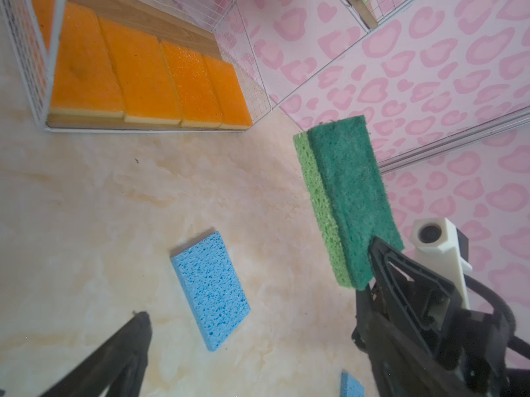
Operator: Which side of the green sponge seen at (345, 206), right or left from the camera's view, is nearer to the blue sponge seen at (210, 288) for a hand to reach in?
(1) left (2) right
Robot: (1)
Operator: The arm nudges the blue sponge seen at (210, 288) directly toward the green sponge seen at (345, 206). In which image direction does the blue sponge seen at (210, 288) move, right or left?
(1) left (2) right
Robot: (2)
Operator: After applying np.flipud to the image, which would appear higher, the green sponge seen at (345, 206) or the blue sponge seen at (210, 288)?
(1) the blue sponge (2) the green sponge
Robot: (1)
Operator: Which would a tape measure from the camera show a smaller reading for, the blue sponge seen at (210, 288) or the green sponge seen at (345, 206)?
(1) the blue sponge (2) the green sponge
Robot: (2)
